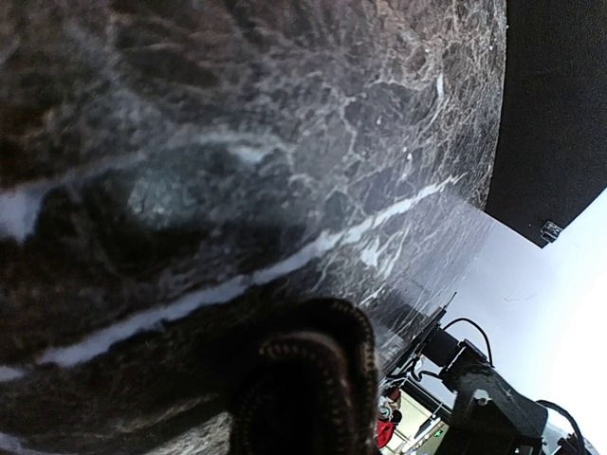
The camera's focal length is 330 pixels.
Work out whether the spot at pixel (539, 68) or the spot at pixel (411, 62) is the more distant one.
spot at pixel (539, 68)
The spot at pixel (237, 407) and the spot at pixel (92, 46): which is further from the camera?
spot at pixel (237, 407)
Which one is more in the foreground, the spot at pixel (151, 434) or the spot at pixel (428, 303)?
spot at pixel (151, 434)
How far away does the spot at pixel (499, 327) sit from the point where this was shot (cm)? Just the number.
66.5
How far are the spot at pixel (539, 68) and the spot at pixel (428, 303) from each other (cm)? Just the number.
27.3
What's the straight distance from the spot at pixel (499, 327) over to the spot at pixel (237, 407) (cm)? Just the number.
81.2
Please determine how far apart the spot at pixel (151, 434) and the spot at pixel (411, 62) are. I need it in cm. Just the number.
10.8
